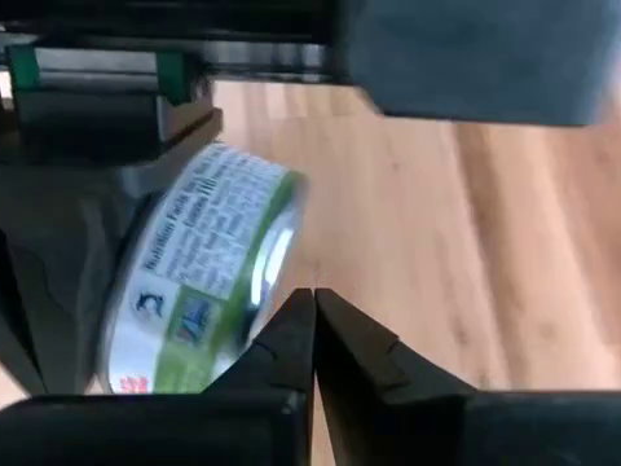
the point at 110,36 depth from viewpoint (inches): 2.4
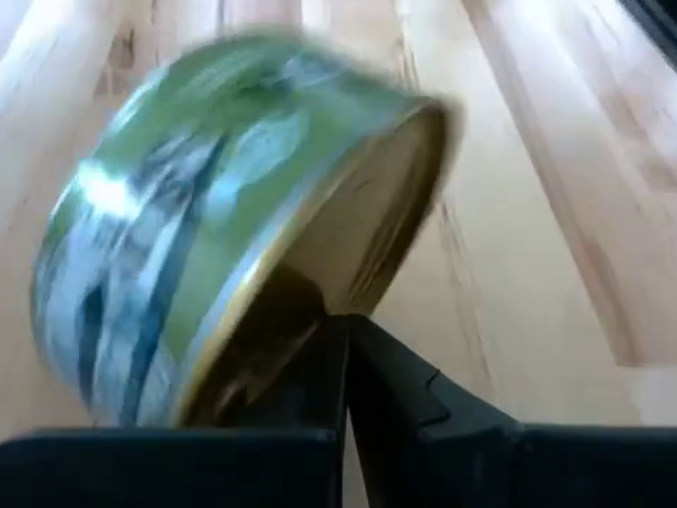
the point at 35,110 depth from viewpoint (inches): 6.7
